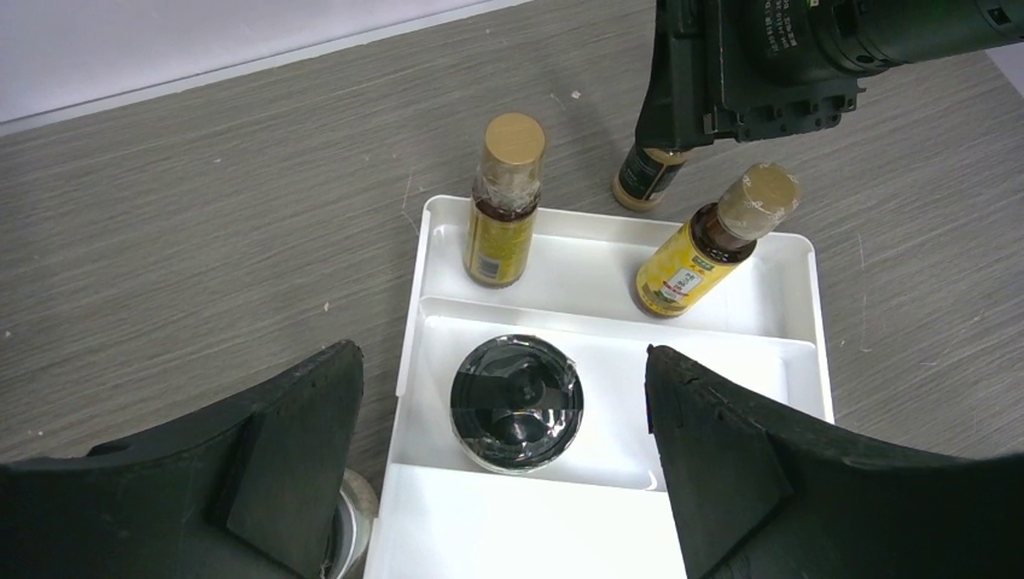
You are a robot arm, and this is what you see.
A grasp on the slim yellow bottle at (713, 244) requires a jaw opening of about 3cm.
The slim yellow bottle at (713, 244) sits 28cm from the camera.
